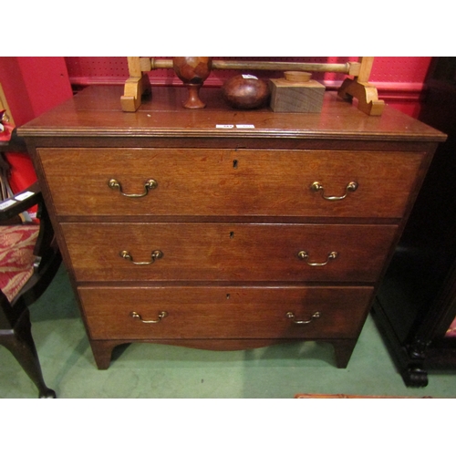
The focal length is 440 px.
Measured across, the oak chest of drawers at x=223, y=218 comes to 34.0 in.
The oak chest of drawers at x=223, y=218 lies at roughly 42.5 in from the camera.
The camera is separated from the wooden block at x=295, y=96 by 42.4 in.
